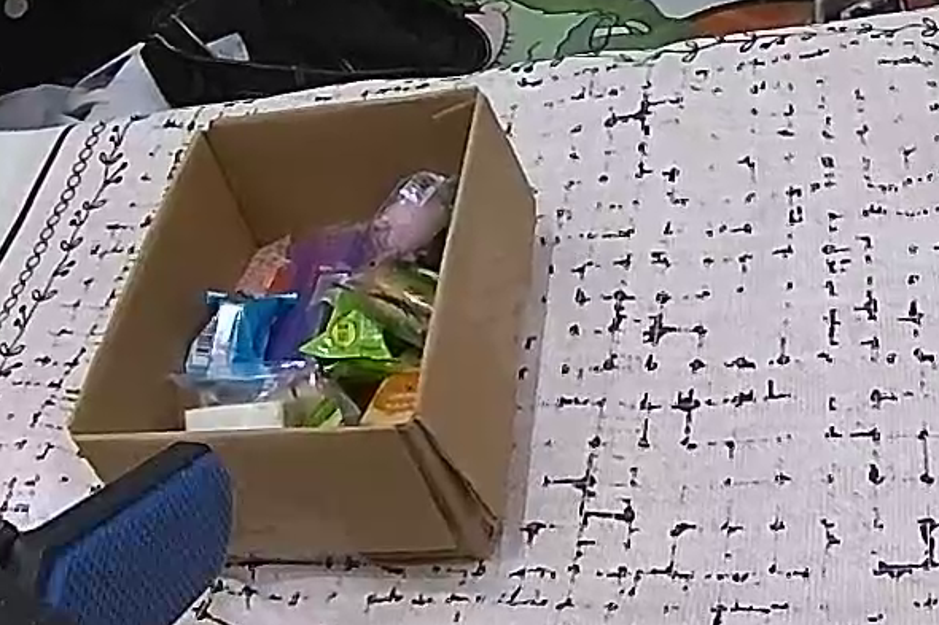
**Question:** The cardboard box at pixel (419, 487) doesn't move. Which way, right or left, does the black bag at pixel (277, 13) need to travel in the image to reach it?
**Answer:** right

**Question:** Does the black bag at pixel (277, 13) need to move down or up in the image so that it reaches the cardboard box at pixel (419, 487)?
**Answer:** down

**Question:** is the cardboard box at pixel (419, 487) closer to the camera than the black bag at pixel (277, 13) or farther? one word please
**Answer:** closer

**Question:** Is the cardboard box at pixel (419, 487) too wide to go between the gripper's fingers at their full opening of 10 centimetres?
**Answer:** Yes

